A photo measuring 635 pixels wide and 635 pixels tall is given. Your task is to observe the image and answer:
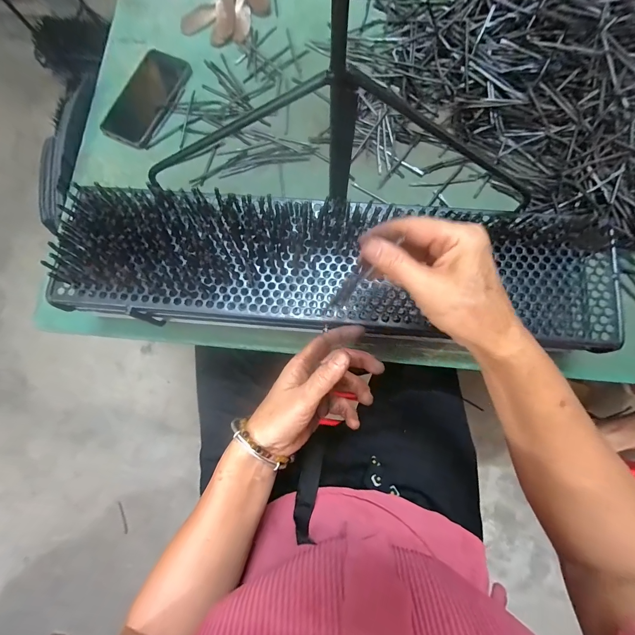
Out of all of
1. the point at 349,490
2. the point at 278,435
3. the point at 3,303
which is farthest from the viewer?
the point at 3,303

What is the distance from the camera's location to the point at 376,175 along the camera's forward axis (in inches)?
17.36

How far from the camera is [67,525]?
931mm

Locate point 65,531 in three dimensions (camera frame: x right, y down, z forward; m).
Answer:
(-0.777, 0.659, 0.927)

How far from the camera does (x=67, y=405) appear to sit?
39.79 inches

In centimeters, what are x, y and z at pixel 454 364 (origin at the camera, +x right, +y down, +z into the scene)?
(17.5, 6.0, 38.4)

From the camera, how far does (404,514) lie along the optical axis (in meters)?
0.338

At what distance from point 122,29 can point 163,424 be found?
3.258 feet

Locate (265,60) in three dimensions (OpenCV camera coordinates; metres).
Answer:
(-0.083, -0.411, 0.482)

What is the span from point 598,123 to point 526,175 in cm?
9.6

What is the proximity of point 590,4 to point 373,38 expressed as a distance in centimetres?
28.5

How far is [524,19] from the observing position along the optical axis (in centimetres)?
41.1

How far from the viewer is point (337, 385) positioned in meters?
0.304

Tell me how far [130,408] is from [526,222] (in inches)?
45.68

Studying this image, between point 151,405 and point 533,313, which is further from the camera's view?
point 151,405

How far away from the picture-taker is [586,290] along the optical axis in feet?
1.039

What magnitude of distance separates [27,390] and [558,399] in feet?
4.725

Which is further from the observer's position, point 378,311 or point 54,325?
point 54,325

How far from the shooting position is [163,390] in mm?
1017

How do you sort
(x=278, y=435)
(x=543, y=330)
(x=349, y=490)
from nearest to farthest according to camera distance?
(x=278, y=435) → (x=543, y=330) → (x=349, y=490)

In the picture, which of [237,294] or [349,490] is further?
[349,490]

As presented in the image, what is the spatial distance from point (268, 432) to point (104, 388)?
103.9 cm

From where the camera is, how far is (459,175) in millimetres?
436
